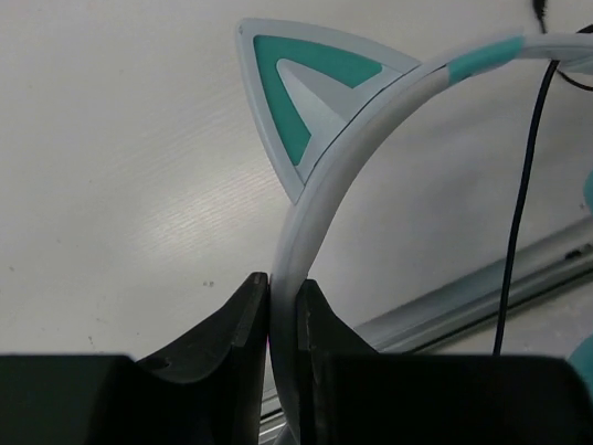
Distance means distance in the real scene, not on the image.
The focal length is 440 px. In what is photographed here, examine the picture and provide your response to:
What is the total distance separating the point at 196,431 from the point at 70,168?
0.35 metres

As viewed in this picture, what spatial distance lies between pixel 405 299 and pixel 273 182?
13.7cm

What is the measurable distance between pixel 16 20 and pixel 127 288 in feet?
0.75

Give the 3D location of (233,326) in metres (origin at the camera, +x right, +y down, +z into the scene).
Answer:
(-0.014, 0.024, 0.098)

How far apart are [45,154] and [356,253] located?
263mm

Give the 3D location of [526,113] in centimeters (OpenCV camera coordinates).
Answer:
(16.5, -7.8, 30.9)

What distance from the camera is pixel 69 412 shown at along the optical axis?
0.03 meters

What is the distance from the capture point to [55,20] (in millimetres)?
342

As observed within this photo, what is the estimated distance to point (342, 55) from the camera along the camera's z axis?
121 mm

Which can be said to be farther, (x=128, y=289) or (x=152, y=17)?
(x=128, y=289)

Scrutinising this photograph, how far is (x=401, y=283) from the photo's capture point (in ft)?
1.09

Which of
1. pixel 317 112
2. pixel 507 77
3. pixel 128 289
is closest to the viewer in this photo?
pixel 317 112

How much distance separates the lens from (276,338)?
12.8 cm

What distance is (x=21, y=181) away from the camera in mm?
359

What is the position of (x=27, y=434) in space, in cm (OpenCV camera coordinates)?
(-1.9, 1.5, 3.0)

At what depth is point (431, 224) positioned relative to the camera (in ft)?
1.07

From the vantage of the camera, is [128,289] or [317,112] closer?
[317,112]

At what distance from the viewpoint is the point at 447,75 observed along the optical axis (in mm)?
127

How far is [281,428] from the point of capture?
0.35m

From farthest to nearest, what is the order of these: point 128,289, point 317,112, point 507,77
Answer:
point 128,289, point 507,77, point 317,112

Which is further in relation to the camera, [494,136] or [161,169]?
[161,169]

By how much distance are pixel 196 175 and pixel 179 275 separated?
0.08 metres

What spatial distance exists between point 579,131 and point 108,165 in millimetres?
355
